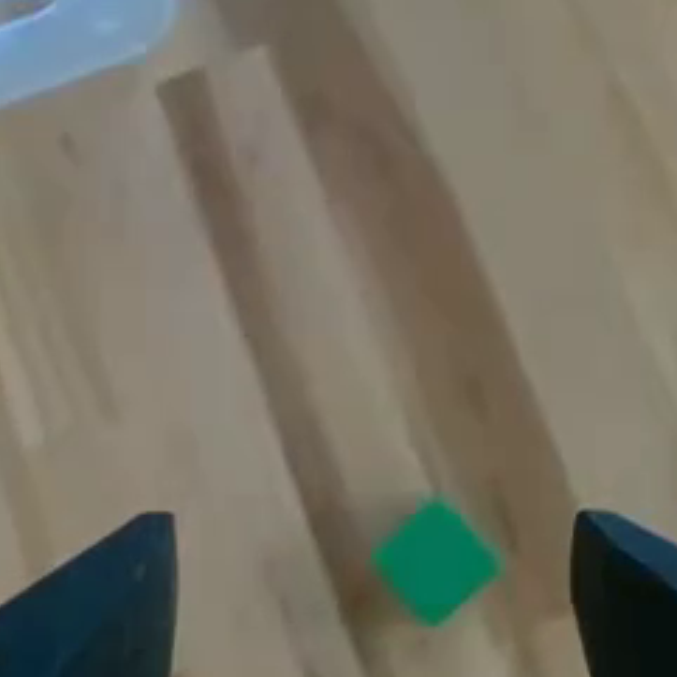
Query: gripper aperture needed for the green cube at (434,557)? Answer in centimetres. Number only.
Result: 3.1
